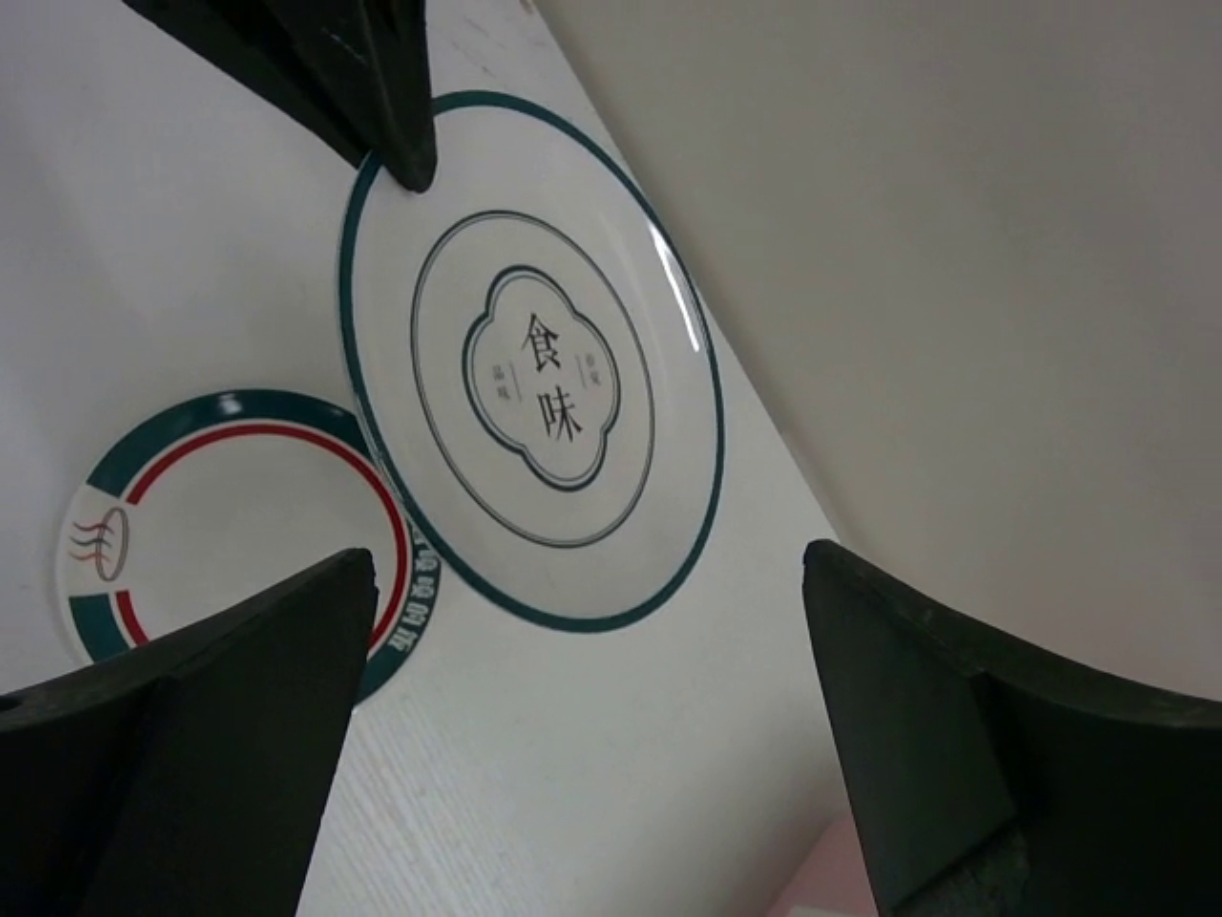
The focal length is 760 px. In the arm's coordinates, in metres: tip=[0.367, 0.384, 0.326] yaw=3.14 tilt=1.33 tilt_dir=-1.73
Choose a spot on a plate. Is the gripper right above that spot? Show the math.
Plate: pixel (235, 488)
Going straight down, the gripper lands at: (299, 701)
Offset right in the image ≈ -0.048 m
Offset up in the image ≈ 0.103 m
Image right, in the arm's axes = (cos(yaw), sin(yaw)) = (cos(3.14), sin(3.14)) = (-1.000, 0.002)
Image up, in the arm's axes = (-sin(yaw), cos(yaw)) = (-0.002, -1.000)
Move = offset right * image right + offset up * image up = -0.048 * (-1.000, 0.002) + 0.103 * (-0.002, -1.000) = (0.048, -0.103) m
Target = tip + move = (0.367, 0.384) + (0.048, -0.103) = (0.415, 0.281) m
Distance to move = sqrt(0.048^2 + (-0.103)^2) = 0.114 m
Lined up (within 0.02 m)? 0.114 >= 0.02, so no
